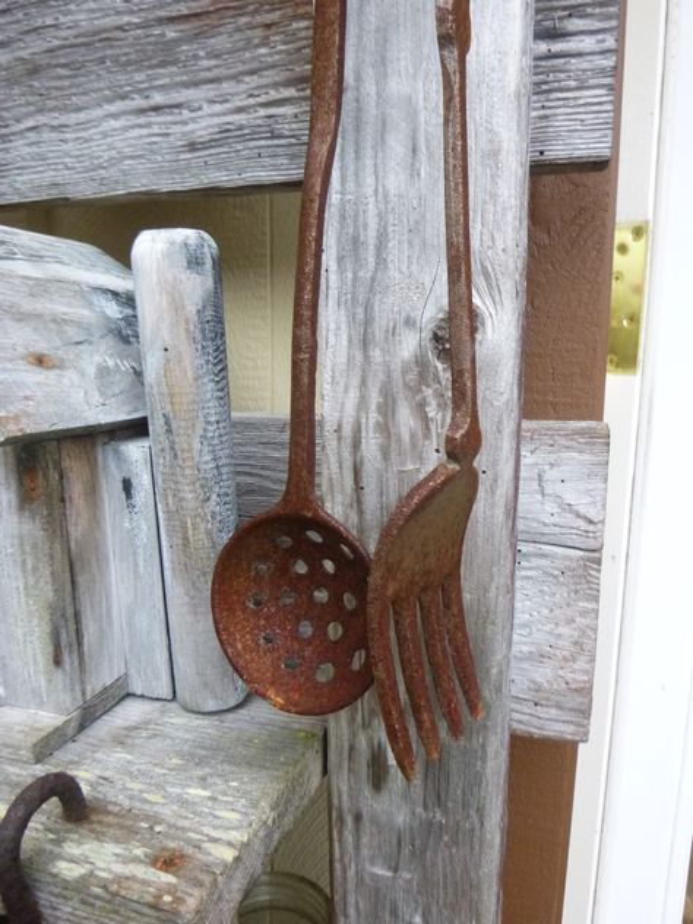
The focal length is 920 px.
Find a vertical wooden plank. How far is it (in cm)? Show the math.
Pixel: (190, 445)
Opposite edges: (177, 230), (203, 708)
Apparent span = √((203 − 177)² + (708 − 230)²) = 479 px
Physical span ≈ 24.7 cm
Depth = focal length × physical span ÷ apparent span = 920 × 24.7 ÷ 479 = 47.4 cm
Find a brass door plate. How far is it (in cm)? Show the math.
Pixel: (627, 296)
Opposite edges: (620, 373), (633, 222)
Apparent span = √((633 − 620)² + (373 − 222)²) = 152 px
Physical span ≈ 9.6 cm
Depth = focal length × physical span ÷ apparent span = 920 × 9.6 ÷ 152 = 58.1 cm
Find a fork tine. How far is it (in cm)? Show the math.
Pixel: (389, 684)
Opposite edges: (372, 588), (407, 778)
Apparent span = √((407 − 372)² + (778 − 588)²) = 193 px
Physical span ≈ 8.0 cm
Depth = focal length × physical span ÷ apparent span = 920 × 8.0 ÷ 193 = 38.1 cm
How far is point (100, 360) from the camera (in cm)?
48.3
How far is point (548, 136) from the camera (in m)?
0.432
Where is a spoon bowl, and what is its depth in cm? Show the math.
Pixel: (296, 611)
Opposite edges: (274, 510), (317, 714)
Apparent span = √((317 − 274)² + (714 − 510)²) = 208 px
Physical span ≈ 9.6 cm
Depth = focal length × physical span ÷ apparent span = 920 × 9.6 ÷ 208 = 42.5 cm
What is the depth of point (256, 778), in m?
0.458
